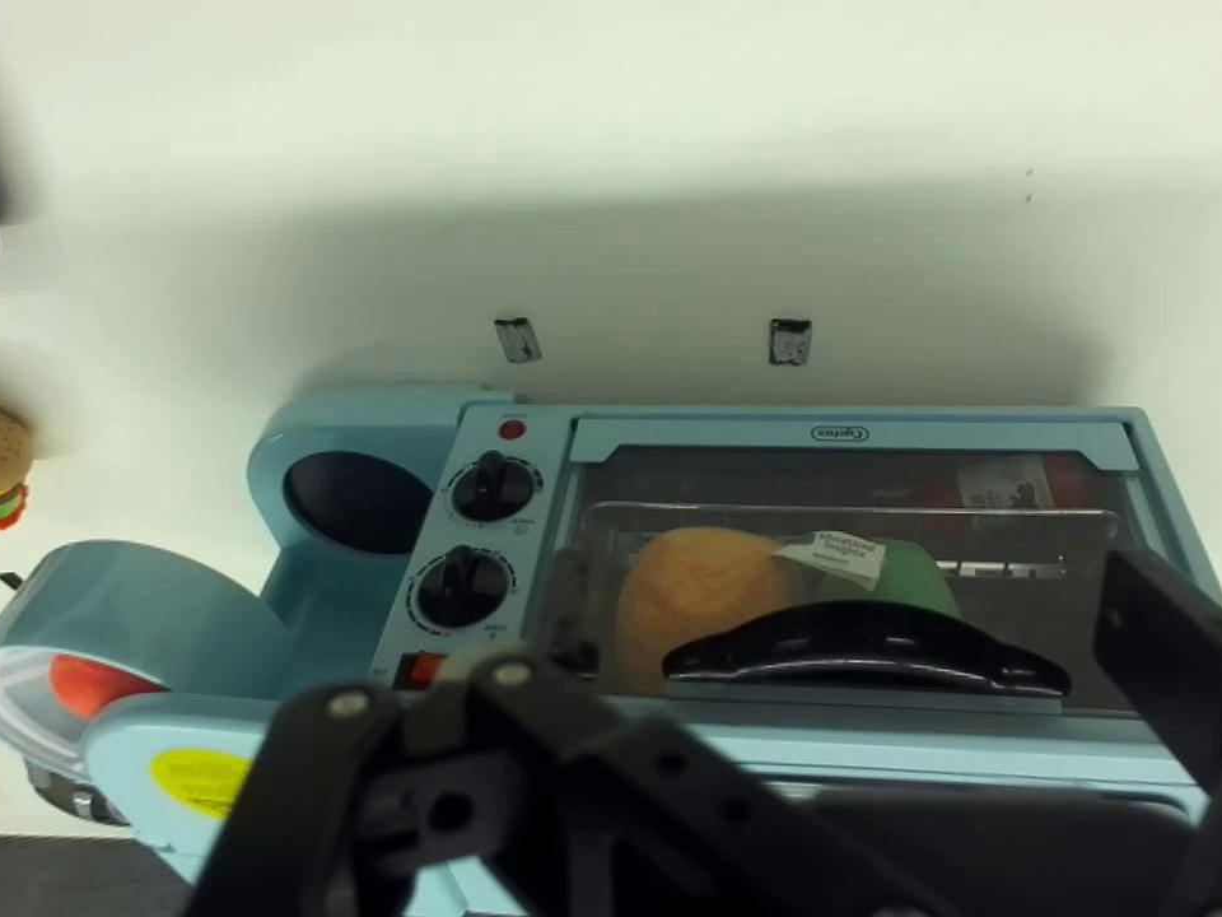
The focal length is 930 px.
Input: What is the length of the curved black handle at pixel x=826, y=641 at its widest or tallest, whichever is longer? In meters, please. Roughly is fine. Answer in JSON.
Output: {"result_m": 0.11}
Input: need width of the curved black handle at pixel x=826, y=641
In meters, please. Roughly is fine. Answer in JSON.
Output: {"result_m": 0.03}
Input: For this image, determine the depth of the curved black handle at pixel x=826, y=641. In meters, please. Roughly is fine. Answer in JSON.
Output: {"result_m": 0.31}
